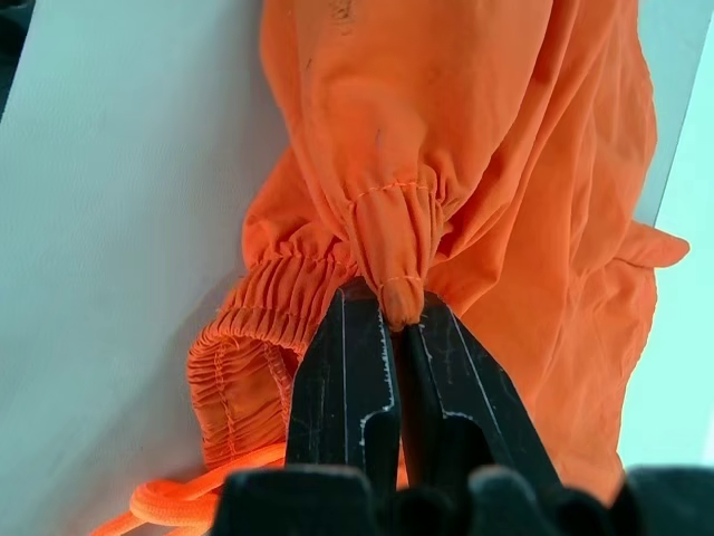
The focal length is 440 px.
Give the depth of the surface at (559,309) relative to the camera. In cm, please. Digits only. 15
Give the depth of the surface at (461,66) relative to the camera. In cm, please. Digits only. 10
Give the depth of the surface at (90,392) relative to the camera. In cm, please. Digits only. 12
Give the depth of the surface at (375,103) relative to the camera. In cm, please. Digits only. 9
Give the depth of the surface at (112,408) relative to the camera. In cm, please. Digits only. 12
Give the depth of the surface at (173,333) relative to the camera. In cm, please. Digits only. 13
